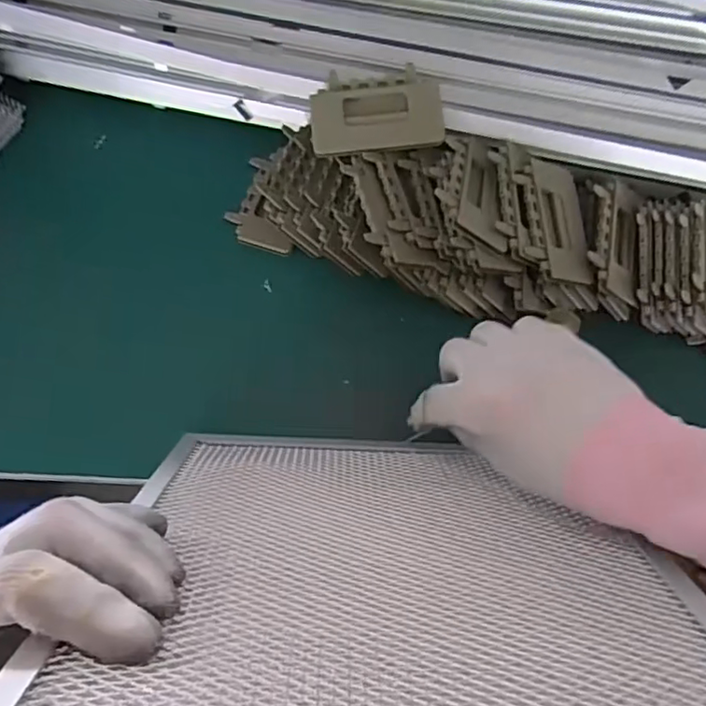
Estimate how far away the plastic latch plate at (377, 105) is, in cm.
40.5
